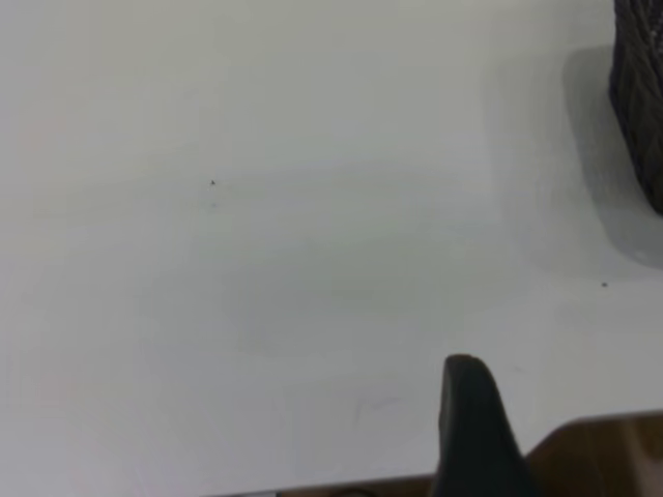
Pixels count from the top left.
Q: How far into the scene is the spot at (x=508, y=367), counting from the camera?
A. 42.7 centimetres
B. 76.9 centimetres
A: A. 42.7 centimetres
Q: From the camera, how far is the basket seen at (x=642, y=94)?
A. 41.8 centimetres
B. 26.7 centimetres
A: A. 41.8 centimetres
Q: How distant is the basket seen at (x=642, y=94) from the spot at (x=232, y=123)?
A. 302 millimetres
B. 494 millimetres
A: A. 302 millimetres
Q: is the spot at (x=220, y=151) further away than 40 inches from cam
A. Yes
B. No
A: B. No
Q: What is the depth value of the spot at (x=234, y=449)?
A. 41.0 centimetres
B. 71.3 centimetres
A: A. 41.0 centimetres
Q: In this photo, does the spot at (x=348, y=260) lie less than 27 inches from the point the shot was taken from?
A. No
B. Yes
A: B. Yes
